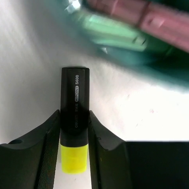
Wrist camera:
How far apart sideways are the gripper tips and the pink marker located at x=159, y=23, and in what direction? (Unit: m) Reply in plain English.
The arm's lateral step to align the jaws with the pink marker located at x=159, y=23 is 0.047 m to the right.

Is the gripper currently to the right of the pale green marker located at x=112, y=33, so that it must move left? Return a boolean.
False

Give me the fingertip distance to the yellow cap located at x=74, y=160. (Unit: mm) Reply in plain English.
The distance separating the yellow cap located at x=74, y=160 from the fingertips is 42 mm.

